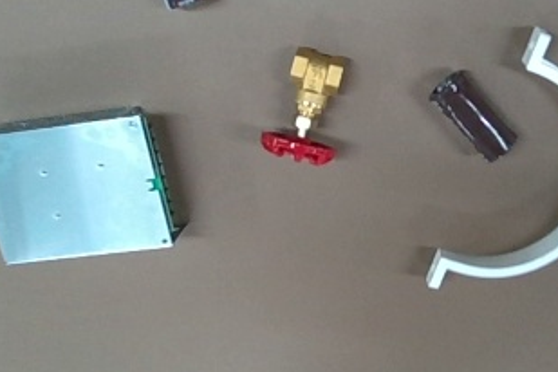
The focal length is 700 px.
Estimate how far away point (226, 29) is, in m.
0.48
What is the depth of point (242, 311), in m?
0.56
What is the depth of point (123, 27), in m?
0.49
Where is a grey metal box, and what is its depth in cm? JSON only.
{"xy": [74, 185], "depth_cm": 48.8}
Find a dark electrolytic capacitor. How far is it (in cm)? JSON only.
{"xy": [455, 94], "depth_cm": 46.8}
